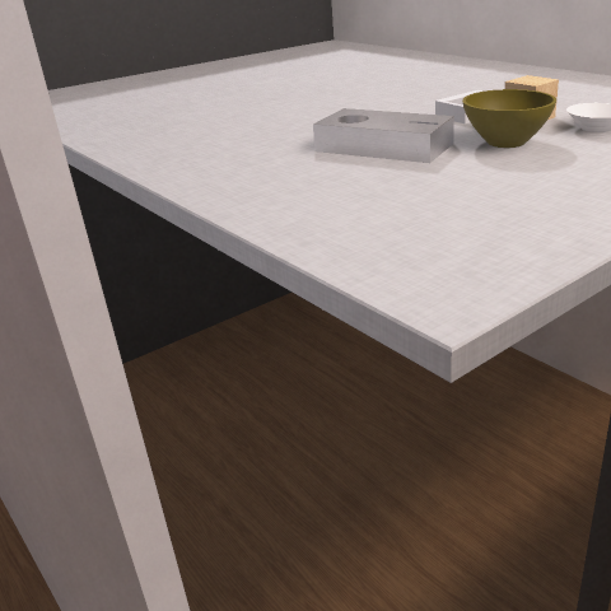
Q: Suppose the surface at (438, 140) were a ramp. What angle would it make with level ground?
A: approx. 90 degrees
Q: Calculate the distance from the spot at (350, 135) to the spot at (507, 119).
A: approx. 194 mm
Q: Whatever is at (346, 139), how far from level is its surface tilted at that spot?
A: approx. 90 degrees
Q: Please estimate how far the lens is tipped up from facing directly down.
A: approx. 61 degrees
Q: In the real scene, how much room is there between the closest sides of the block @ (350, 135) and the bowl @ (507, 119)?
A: approx. 15 mm
